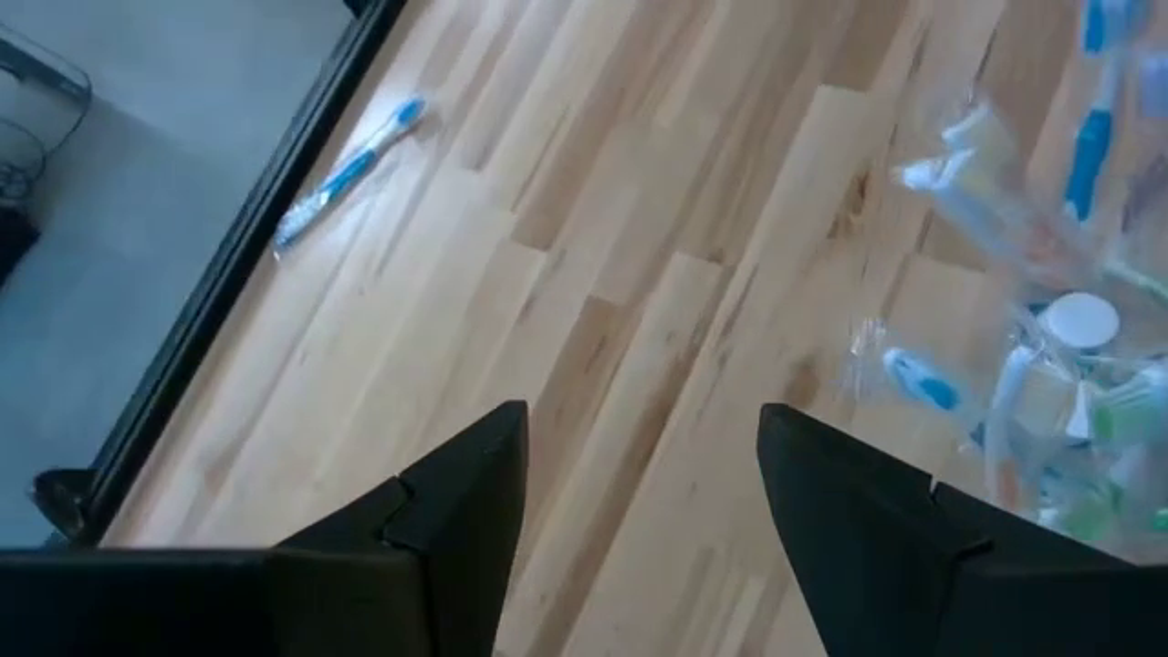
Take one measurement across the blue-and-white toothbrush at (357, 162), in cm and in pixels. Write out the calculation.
Real size ≈ 18.5 cm
Edge pixels: (274, 244), (422, 100)
Apparent size = √((422 - 274)² + (244 - 100)²) = 206 px
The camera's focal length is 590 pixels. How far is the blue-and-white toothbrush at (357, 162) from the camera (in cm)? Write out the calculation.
Distance = focal length × real size / apparent size = 590 × 18.5 / 206 = 53.0 cm
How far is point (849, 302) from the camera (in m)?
0.353
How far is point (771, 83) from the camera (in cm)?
41.4
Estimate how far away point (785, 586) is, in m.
0.320
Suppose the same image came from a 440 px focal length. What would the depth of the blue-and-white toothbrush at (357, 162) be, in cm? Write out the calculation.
Distance = focal length × real size / apparent size = 440 × 18.5 / 206 = 39.5 cm
